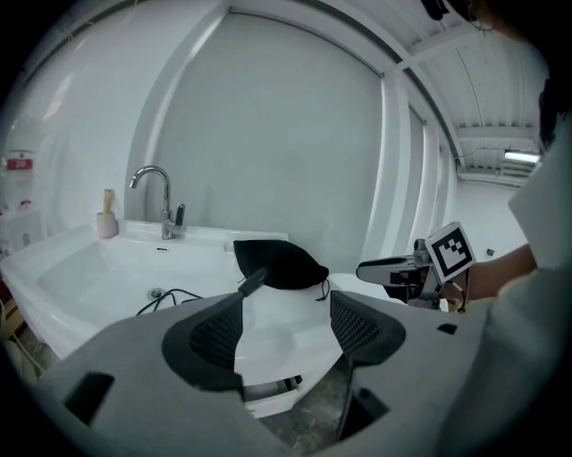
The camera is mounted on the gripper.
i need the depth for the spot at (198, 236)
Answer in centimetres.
I'd estimate 48.9 centimetres.
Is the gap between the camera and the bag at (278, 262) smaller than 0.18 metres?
No.
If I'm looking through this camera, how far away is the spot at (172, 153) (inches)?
It's about 20.6 inches away.
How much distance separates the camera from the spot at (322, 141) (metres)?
It's roughly 0.772 metres from the lens.
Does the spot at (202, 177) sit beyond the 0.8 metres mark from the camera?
No.
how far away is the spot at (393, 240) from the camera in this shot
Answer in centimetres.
Looks like 98.0 centimetres.
